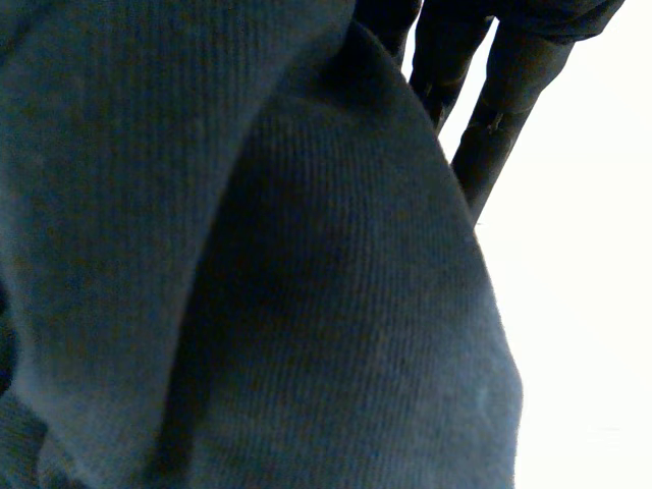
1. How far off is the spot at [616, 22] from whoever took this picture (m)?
0.623 m
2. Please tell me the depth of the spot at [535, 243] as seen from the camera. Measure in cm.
53.0 cm
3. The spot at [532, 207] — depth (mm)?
545 mm
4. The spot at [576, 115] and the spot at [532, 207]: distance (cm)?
16.7 cm
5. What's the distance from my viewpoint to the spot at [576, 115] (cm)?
58.4 cm
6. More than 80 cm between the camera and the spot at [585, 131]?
no
